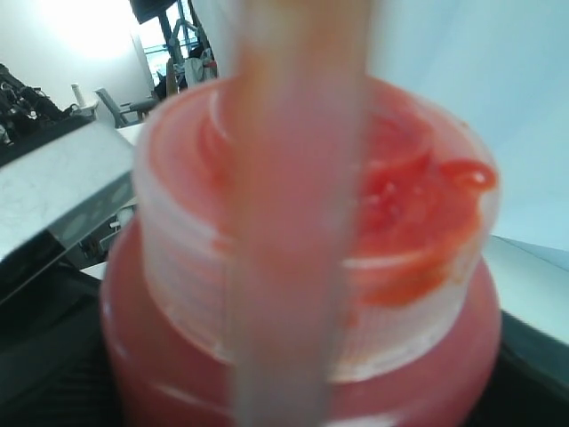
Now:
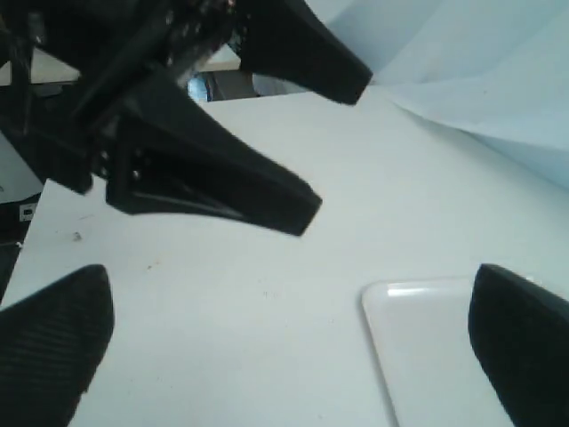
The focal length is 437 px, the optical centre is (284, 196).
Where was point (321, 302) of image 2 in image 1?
out of view
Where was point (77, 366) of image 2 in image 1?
on the gripper
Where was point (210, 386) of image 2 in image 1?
out of view
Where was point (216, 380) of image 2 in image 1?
out of view
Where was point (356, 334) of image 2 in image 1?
out of view
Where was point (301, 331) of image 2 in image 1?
out of view
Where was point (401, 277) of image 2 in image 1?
out of view
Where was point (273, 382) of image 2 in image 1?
out of view
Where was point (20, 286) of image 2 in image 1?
out of view
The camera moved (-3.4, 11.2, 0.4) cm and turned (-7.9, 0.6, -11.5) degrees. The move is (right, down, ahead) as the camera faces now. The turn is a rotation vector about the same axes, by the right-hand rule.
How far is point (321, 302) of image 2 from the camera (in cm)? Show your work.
In image 1: out of view, so can't triangulate
Estimated depth ~ 44.9 cm
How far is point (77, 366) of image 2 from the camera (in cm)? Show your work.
In image 1: it moves with the camera, so can't triangulate
Estimated depth ~ 8.0 cm
